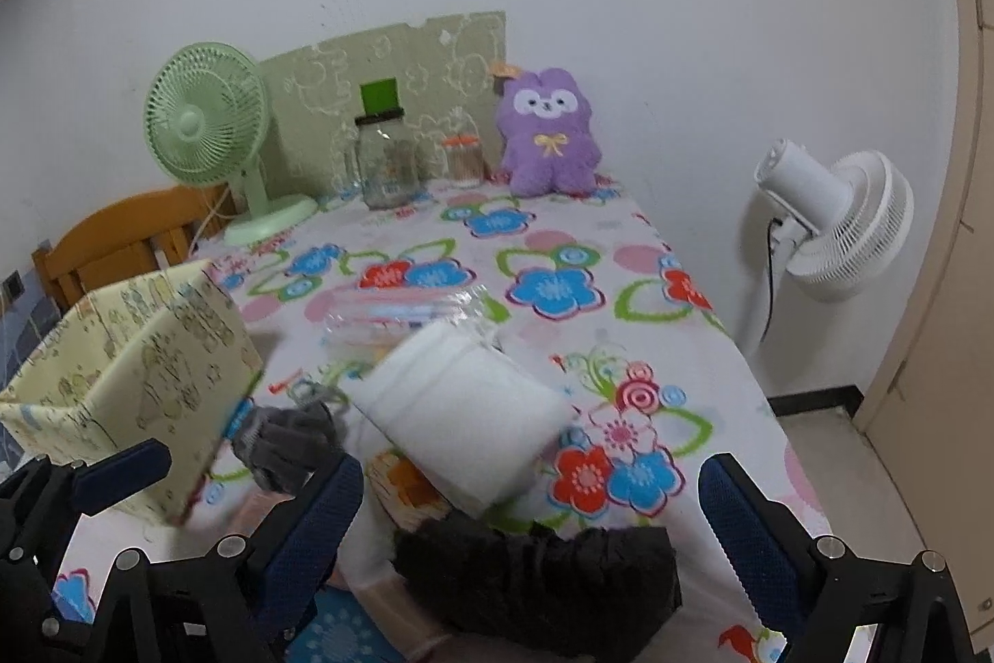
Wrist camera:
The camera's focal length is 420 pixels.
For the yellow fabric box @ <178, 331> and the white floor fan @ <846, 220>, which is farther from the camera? The white floor fan.
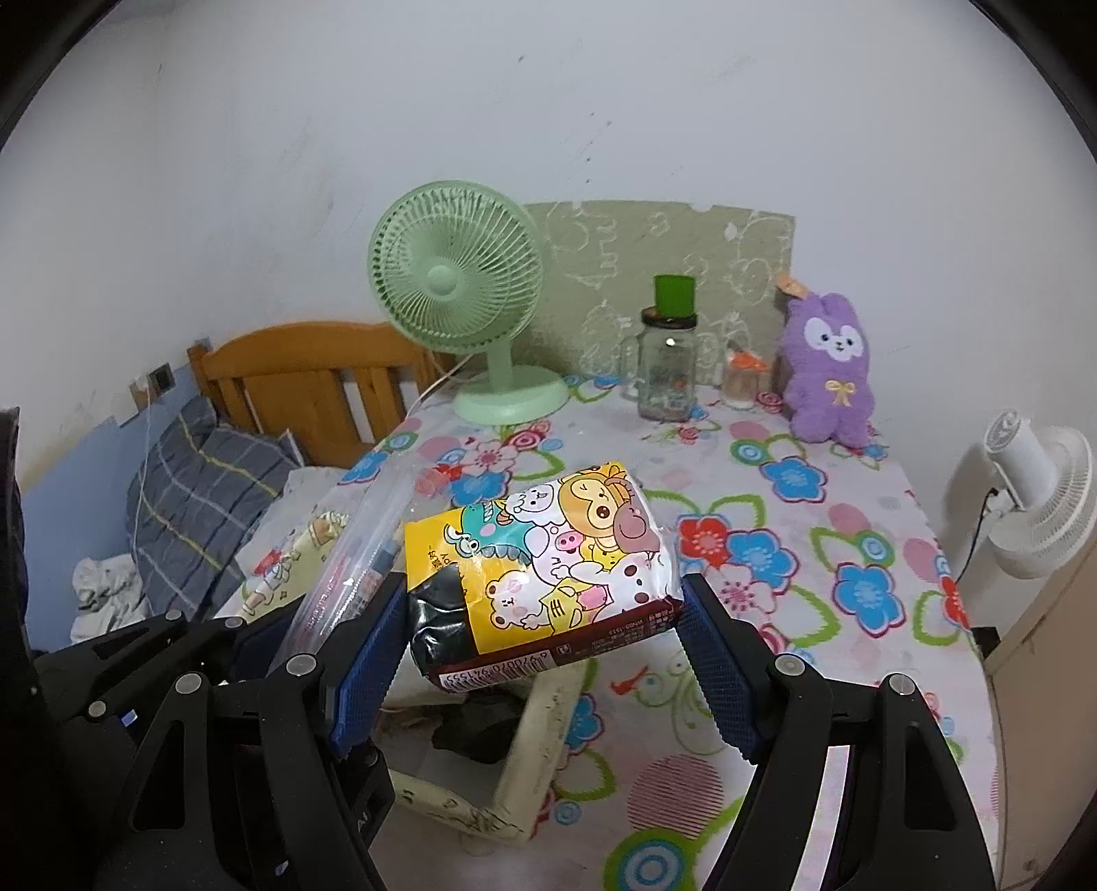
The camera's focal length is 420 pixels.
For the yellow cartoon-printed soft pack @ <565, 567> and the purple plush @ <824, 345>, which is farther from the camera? The purple plush.
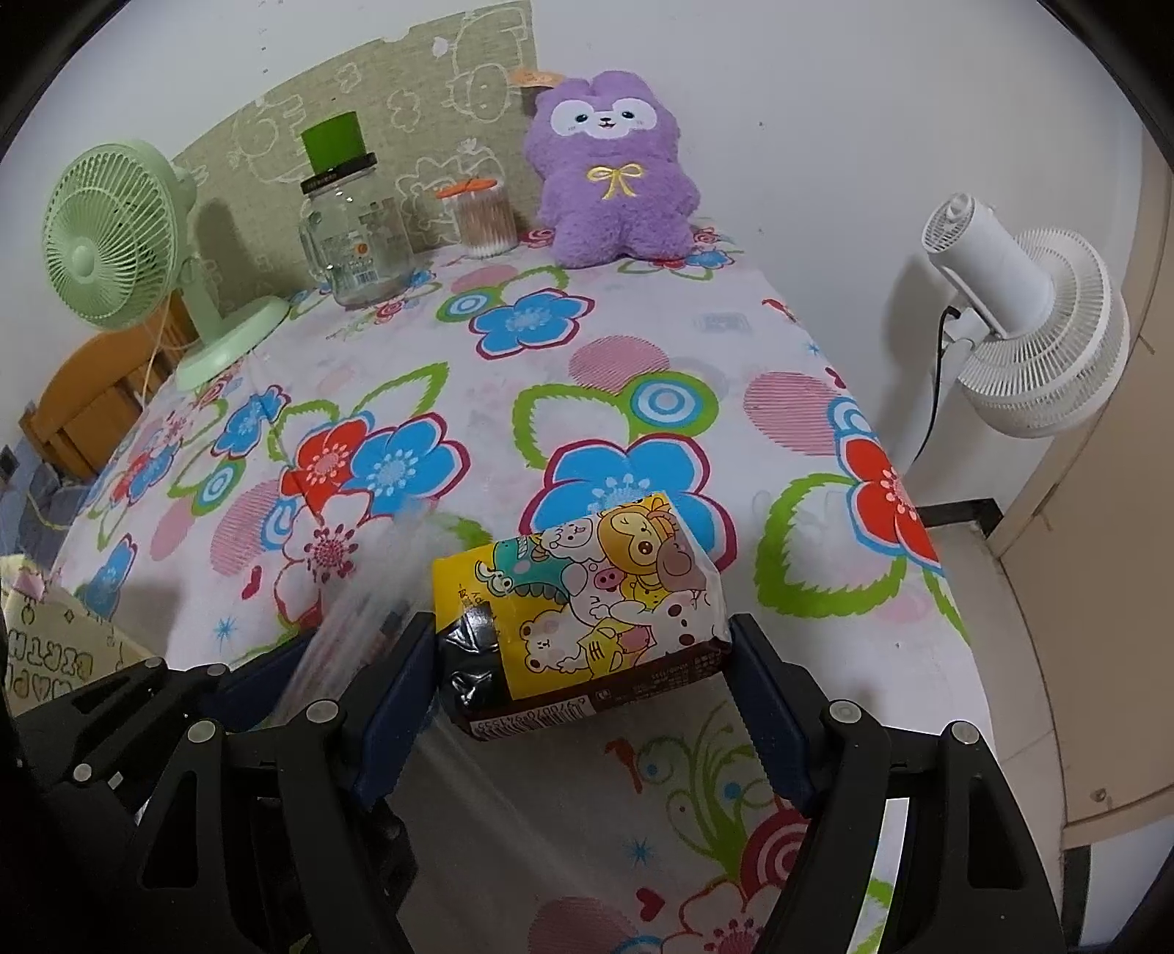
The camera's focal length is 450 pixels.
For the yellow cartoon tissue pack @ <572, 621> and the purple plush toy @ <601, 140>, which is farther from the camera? The purple plush toy.
